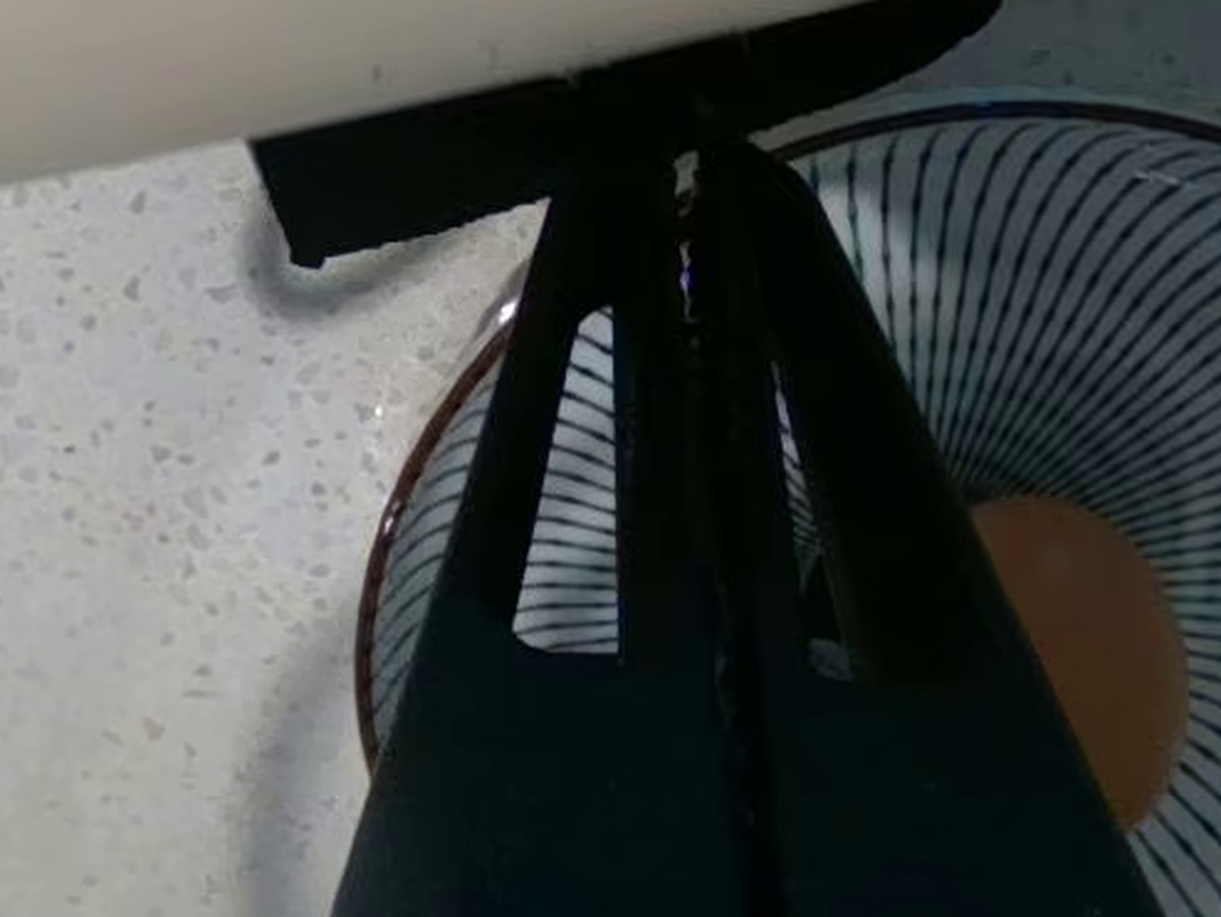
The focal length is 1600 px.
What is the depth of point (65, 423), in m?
0.254
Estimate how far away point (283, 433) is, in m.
0.257
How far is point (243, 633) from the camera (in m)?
0.272
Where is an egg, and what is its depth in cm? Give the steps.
Pixel: (1071, 567)
Edges: (1038, 498), (1170, 770)
Apparent size = √((1170 - 1038)² + (770 - 498)²) = 302 px
Actual size ≈ 4.6 cm
Depth = focal length × actual size / apparent size = 1600 × 4.6 / 302 = 24.4 cm
